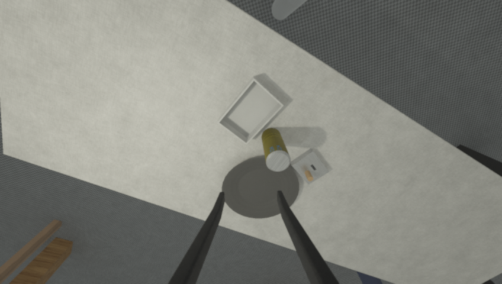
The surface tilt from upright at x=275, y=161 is 90 deg.
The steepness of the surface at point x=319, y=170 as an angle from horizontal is 0 deg.
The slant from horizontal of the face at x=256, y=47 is 0 deg.
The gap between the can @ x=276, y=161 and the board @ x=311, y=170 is 3.1 inches.
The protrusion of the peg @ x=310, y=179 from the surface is 1.2 inches.
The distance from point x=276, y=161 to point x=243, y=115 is 6.3 inches.
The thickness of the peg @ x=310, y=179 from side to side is 0.6 inches.
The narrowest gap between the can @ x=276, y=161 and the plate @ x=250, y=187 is 1.3 inches.
